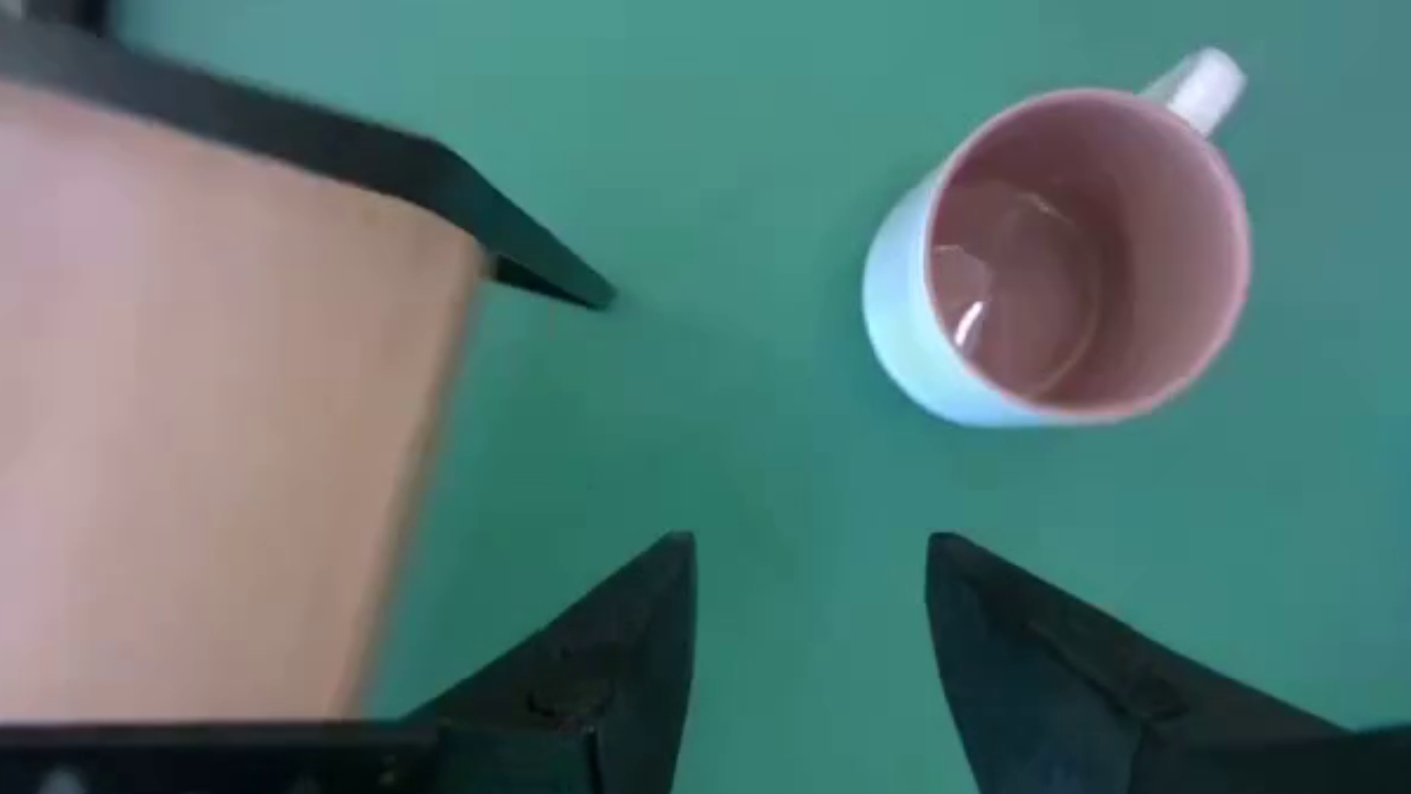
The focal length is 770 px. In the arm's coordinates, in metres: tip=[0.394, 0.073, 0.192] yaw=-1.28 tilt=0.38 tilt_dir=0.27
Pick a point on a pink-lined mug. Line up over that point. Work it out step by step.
Pink-lined mug: pixel (1058, 269)
Going straight down, the gripper lands at: (767, 496)
Gap right in the image ≈ 0.113 m
Gap up in the image ≈ 0.087 m
Image right, in the arm's axes = (cos(yaw), sin(yaw)) = (cos(-1.28), sin(-1.28)) = (0.287, -0.958)
Image up, in the arm's axes = (-sin(yaw), cos(yaw)) = (0.958, 0.287)
Move = gap right × image right + gap up × image up = 0.113 × (0.287, -0.958) + 0.087 × (0.958, 0.287) = (0.116, -0.083) m
Target = tip + move = (0.394, 0.073) + (0.116, -0.083) = (0.510, -0.010) m
Length of the move = √(0.116² + (-0.083)²) = 0.143 m
Lined up already (within 0.02 m)? 0.143 ≥ 0.02, so no
